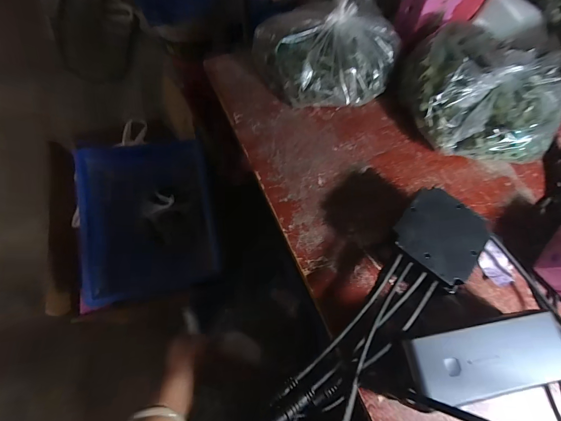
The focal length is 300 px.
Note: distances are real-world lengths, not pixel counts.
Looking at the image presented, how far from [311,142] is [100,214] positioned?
1.737ft

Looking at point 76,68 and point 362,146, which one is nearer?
point 362,146

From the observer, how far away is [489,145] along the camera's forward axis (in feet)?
1.052

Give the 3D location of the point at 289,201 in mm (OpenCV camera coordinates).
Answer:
(11, -10, 326)

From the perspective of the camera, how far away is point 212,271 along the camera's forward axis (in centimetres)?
79.3

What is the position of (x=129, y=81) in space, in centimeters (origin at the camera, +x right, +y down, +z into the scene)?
(-66.0, -57.2, 139.0)

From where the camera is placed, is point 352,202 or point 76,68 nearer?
point 352,202

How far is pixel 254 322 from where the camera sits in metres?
0.840

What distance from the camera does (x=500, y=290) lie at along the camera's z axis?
11.25 inches

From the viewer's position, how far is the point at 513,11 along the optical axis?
1.363 ft

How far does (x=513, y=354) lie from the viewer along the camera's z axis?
214mm

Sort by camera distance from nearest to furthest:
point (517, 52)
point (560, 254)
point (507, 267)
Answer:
point (560, 254) → point (507, 267) → point (517, 52)

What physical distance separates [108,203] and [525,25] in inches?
32.51

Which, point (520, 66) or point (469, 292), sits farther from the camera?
point (520, 66)

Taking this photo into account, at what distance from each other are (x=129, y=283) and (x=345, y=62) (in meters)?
0.629

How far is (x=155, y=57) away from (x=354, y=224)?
1496 millimetres

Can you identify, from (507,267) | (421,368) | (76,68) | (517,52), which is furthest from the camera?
(76,68)

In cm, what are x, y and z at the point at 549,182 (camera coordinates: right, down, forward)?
(32.1, -3.3, 33.3)

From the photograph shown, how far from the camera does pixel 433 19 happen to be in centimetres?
39.7

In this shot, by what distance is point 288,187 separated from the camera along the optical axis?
0.332 metres

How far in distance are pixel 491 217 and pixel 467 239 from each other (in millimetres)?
96

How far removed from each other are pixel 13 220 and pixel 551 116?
4.960 ft

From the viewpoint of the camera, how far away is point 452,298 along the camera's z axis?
0.921ft
